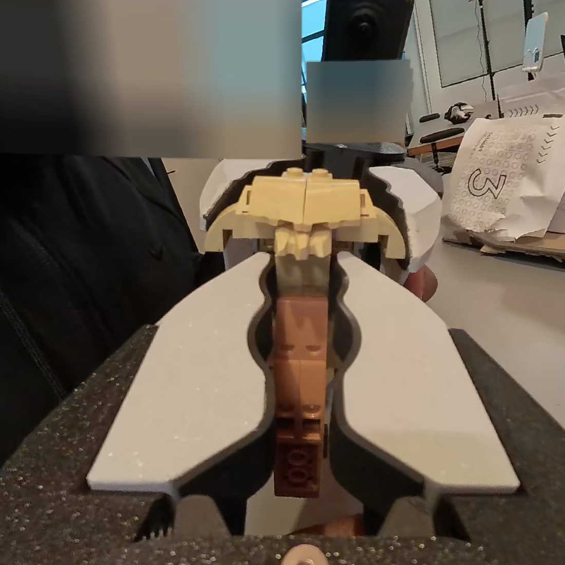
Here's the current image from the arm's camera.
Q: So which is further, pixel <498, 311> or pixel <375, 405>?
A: pixel <498, 311>
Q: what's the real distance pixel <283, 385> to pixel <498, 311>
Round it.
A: about 25 centimetres
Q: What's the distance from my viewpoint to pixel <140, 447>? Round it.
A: about 7 centimetres
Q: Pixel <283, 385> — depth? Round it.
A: about 12 centimetres
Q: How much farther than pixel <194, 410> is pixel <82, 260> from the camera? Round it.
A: about 15 centimetres
